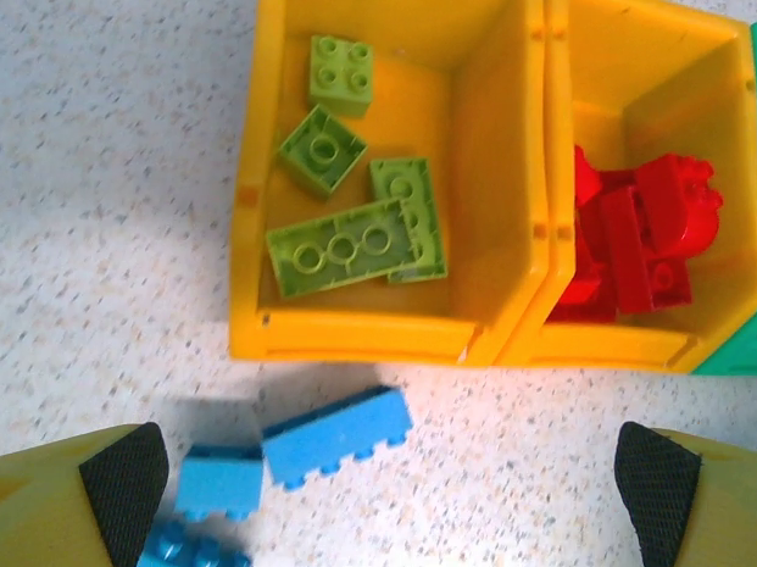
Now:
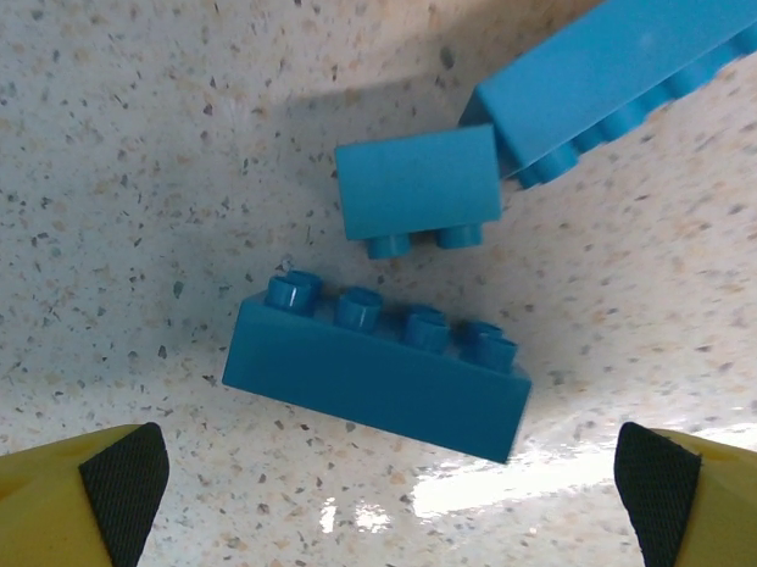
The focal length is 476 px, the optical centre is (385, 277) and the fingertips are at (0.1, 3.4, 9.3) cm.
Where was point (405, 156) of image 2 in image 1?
[217, 472]
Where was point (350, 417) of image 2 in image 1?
out of view
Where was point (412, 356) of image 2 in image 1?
out of view
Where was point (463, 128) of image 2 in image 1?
[249, 460]
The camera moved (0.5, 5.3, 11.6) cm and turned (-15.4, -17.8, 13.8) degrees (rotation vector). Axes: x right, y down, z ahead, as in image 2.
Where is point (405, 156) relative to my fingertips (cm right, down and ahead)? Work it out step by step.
In image 1: (217, 472)
Lens distortion: small
Corrected for the turn = (217, 472) rotated by (15.4, 17.8, -13.8) degrees = (407, 343)
Parallax in y = 343 − 156 = 187 px
Pixels from centre = 343 − 277 = 66 px
Depth = (focal length × move down − pixels from centre × move ahead) ÷ parallax = (476 × 5.3 − 66 × 11.6) ÷ 187 = (2522.8 − 765.6) ÷ 187 = 1757.2 ÷ 187 = 9.4 cm
Right of the camera = (x − centre x) × depth ÷ focal length = (405 − 385) × 9.4 ÷ 476 = 0.4 cm
Down from the camera = (y − centre y) × depth ÷ focal length = (156 − 277) × 9.4 ÷ 476 = -2.4 cm
Offset = (right, down, depth) − fingertips = (0.4, -2.4, 9.4) − (0.1, 3.4, 9.3) = (0.3, -5.8, 0.1) cm
Would closing now pinch that exact spot? no
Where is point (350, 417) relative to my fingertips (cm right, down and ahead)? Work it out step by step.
In image 1: out of view, so can't triangulate
Estimated depth ≈ 10.0 cm
Right of the camera = (x − centre x) × depth ÷ focal length = (350 − 385) × 10.0 ÷ 476 = -0.7 cm
Down from the camera = (y − centre y) × depth ÷ focal length = (417 − 277) × 10.0 ÷ 476 = 2.9 cm
Offset = (right, down, depth) − fingertips = (-0.7, 2.9, 10.0) − (0.1, 3.4, 9.3) = (-0.8, -0.5, 0.7) cm
Would closing now pinch that exact spot? maybe
